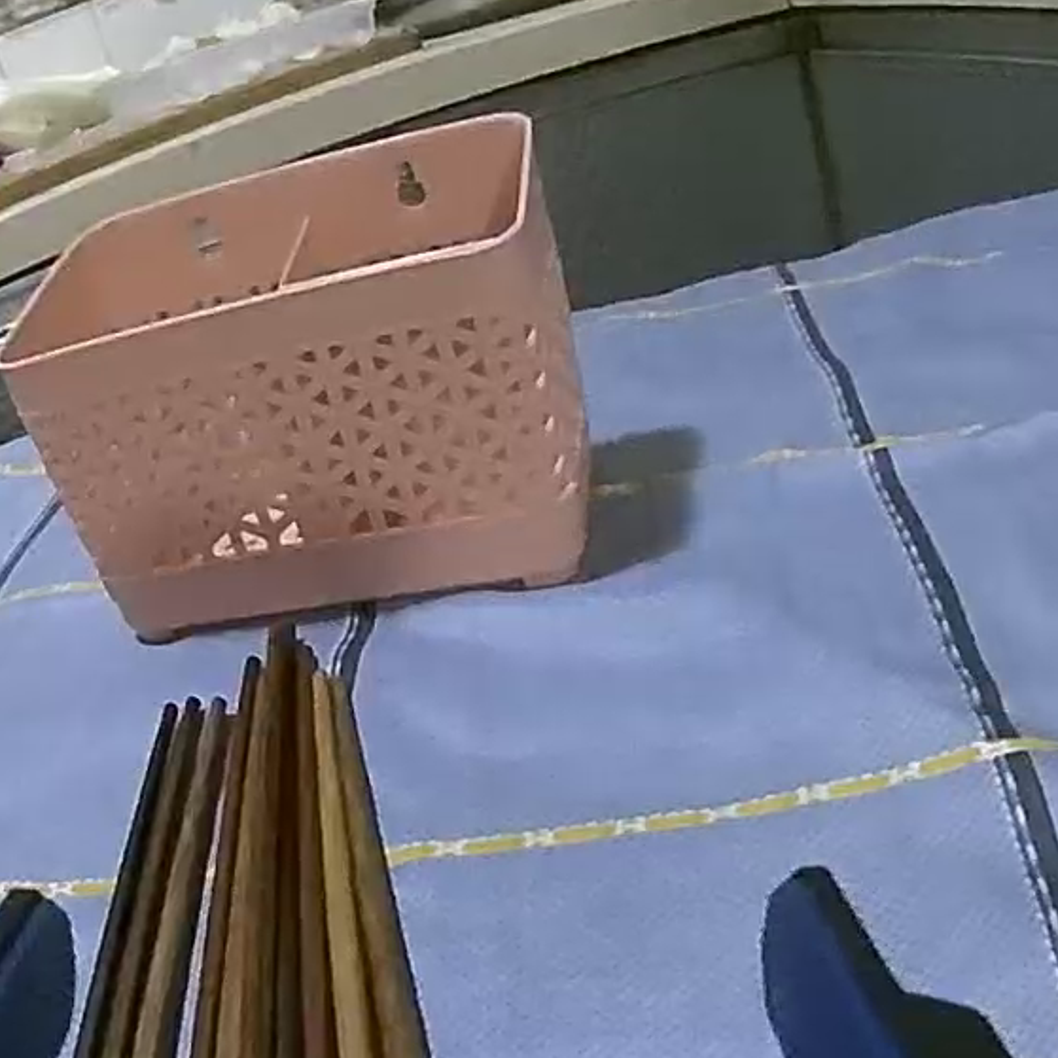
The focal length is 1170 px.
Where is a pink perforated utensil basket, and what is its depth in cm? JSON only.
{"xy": [301, 392], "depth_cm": 31.4}
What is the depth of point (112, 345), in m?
0.31
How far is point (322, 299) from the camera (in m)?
0.30
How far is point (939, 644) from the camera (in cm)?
26.3
